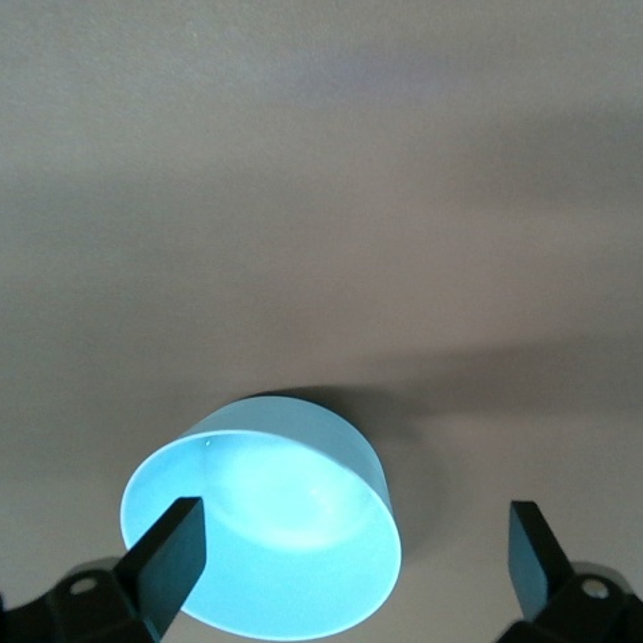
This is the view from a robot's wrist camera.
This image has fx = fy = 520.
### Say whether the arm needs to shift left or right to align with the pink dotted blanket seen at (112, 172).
Pink dotted blanket not found.

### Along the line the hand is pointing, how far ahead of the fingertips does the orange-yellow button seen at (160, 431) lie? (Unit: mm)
Not found.

